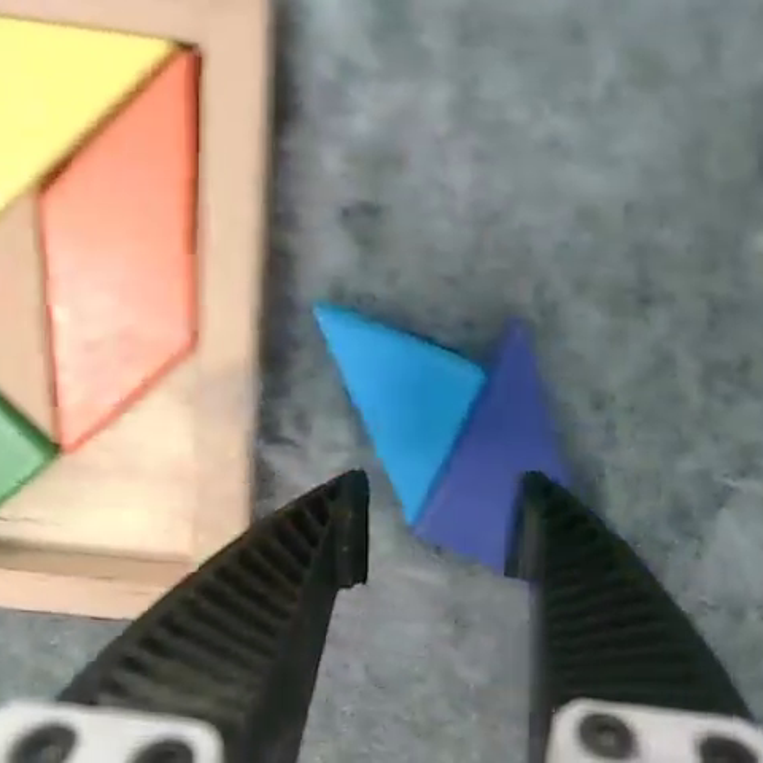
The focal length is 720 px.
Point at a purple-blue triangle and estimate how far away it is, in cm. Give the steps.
Pixel: (509, 437)
Opposite edges: (463, 428), (570, 477)
Size in pixels = sqrt((570 - 463)^2 + (477 - 428)^2) = 118 px
Physical size ≈ 2.4 cm
Depth = focal length * physical size / size in pixels = 720 * 2.4 / 118 = 14.6 cm
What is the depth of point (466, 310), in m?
0.14
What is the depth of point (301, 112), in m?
0.12
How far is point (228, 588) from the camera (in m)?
0.10
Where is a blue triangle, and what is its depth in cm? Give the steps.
Pixel: (410, 388)
Opposite edges: (362, 415), (475, 364)
Size in pixels = sqrt((475 - 362)^2 + (415 - 364)^2) = 124 px
Physical size ≈ 2.3 cm
Depth = focal length * physical size / size in pixels = 720 * 2.3 / 124 = 13.4 cm
